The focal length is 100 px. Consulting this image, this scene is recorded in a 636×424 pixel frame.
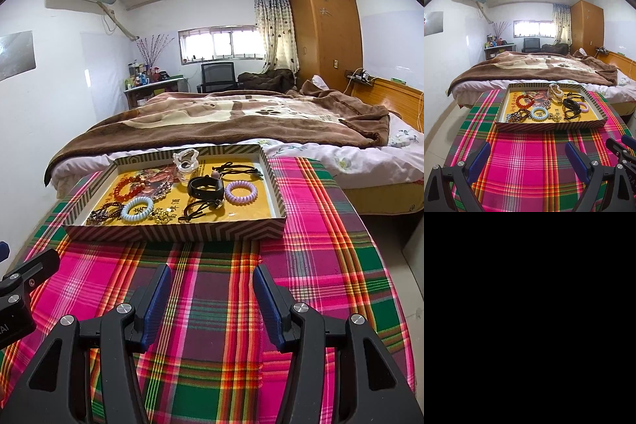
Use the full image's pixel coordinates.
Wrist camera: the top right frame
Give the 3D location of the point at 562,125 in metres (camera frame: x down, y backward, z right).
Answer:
(0.046, -0.235, 0.079)

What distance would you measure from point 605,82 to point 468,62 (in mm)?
2137

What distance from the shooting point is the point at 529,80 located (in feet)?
2.13

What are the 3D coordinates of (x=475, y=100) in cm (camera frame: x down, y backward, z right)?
(-4.3, -63.3, -38.1)

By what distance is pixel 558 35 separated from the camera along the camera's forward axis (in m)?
2.10

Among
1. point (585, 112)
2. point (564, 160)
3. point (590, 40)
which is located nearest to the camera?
point (564, 160)

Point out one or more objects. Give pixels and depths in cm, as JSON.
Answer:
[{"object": "tray", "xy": [546, 126], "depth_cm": 23.7}]

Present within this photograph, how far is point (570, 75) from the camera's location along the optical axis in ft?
2.52

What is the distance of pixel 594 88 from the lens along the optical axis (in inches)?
24.11

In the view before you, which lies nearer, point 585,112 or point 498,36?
point 585,112

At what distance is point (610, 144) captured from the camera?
115mm

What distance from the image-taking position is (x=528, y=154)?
200mm

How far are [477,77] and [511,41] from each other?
2310 millimetres

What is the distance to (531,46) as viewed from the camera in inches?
91.37

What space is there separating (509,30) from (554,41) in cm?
124.4

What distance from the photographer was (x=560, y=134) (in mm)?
244

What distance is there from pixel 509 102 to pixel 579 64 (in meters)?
1.33

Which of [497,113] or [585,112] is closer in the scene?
[497,113]
